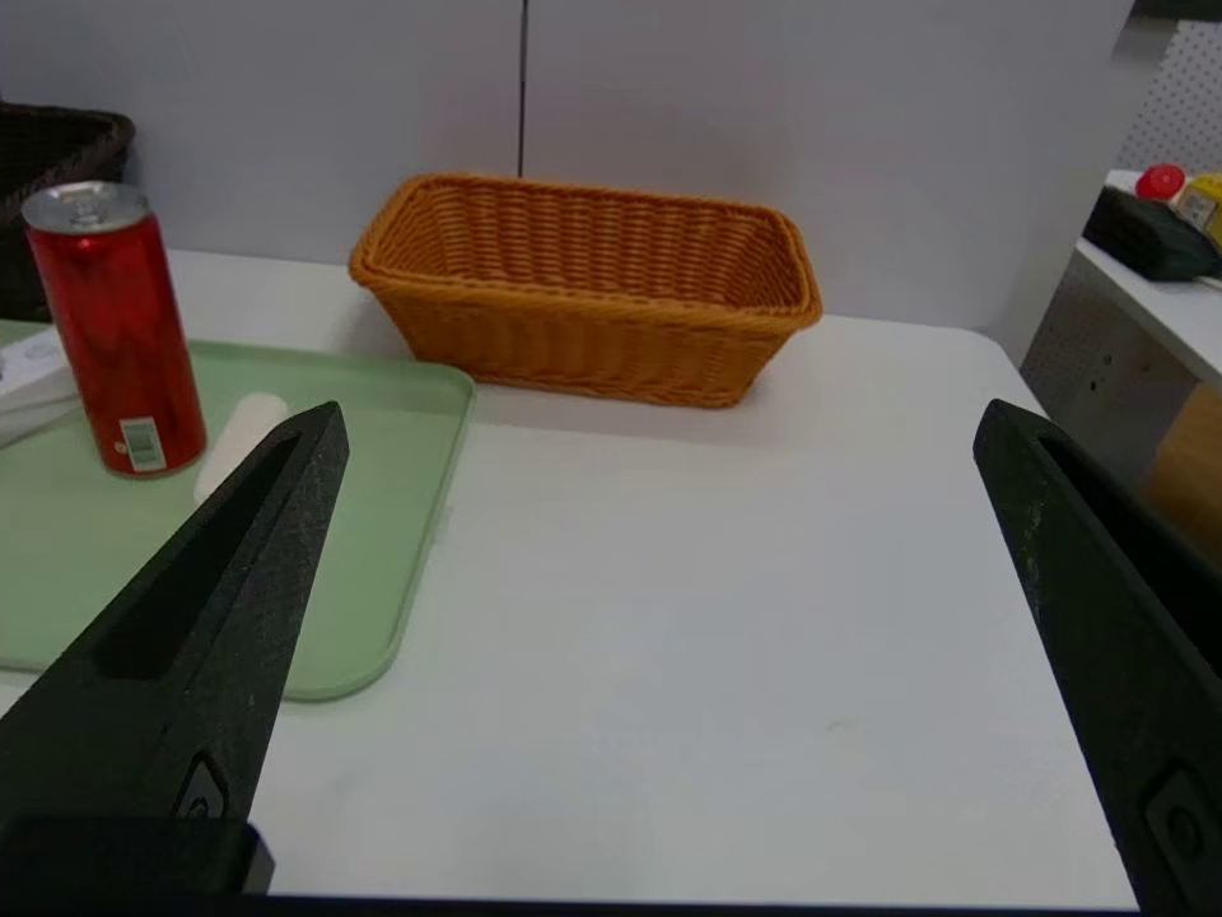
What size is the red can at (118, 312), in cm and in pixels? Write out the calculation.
True span: about 15.1 cm
Edges: (78, 183), (167, 470)
Span in the image = sqrt((167 - 78)^2 + (470 - 183)^2) = 300 px
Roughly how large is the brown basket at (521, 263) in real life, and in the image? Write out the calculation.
True span: about 28.0 cm
Edges: (351, 265), (819, 315)
Span in the image = sqrt((819 - 351)^2 + (315 - 265)^2) = 471 px
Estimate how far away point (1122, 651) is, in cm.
8.3
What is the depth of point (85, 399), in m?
0.424
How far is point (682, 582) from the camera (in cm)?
43.0
